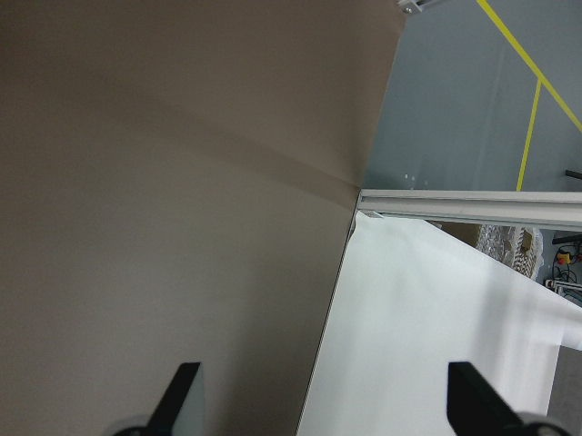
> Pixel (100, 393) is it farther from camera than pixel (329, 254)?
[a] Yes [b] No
b
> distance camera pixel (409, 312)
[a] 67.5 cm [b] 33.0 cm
a
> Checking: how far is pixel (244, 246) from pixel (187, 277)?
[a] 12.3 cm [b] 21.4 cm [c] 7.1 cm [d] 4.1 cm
c
